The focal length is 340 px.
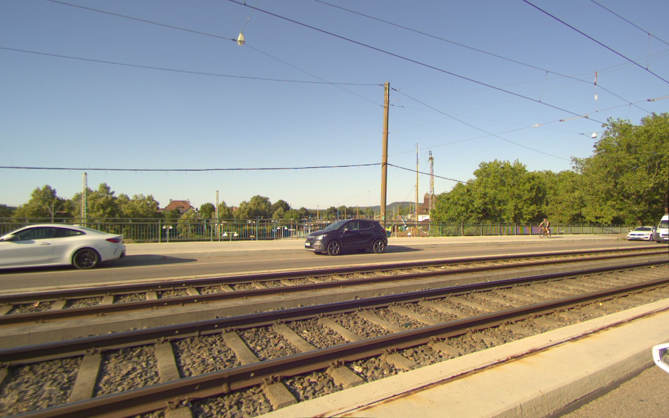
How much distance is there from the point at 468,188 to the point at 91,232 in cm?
3581

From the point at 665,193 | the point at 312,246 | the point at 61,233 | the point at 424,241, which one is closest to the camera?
the point at 61,233

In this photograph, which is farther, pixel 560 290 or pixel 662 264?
pixel 662 264

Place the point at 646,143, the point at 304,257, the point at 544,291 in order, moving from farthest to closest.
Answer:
the point at 646,143 > the point at 304,257 > the point at 544,291

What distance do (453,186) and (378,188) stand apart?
704 inches

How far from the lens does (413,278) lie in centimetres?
788

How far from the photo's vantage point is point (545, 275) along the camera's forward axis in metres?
8.01

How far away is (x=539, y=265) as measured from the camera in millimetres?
9503

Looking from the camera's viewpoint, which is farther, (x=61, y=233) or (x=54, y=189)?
(x=54, y=189)

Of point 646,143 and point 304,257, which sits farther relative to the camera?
point 646,143

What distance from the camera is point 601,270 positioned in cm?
948

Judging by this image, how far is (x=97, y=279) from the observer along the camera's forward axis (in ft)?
27.7

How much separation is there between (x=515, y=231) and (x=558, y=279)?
28.7 metres

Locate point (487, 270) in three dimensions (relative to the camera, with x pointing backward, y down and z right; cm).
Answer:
(-835, 138, 367)

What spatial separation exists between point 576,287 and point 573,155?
187 feet

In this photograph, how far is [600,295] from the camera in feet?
20.4

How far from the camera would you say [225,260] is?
40.4 feet

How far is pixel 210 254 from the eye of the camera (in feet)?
48.1

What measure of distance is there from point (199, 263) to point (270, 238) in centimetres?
813

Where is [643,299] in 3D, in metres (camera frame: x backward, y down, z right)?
(-5.90, 1.45, 5.27)

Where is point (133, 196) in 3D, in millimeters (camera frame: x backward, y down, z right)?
(-79638, -3231, -47287)

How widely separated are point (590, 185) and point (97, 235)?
6366 centimetres

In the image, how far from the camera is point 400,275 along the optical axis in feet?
25.5
